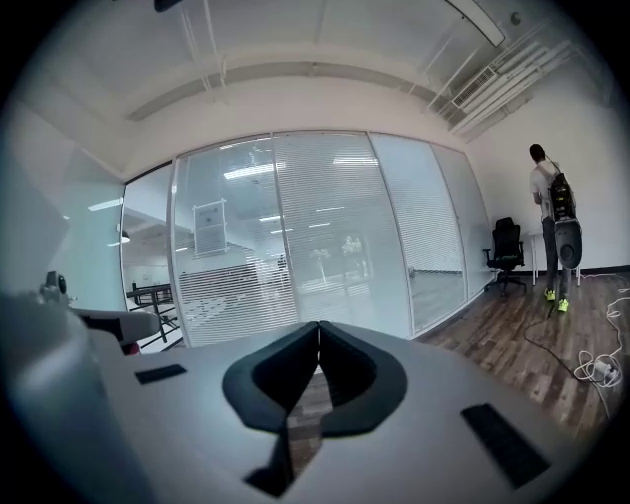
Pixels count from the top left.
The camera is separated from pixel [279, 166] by 4.4 feet.
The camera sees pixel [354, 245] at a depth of 4.5 feet.
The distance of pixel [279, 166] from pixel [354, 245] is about 3.5 feet.
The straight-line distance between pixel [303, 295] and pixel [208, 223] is 3.6 feet.
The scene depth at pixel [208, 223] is 4.0 feet.
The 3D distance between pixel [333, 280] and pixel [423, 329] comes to 4.3 feet.
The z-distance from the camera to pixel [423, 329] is 4.8 feet.
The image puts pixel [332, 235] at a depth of 4.5 feet.
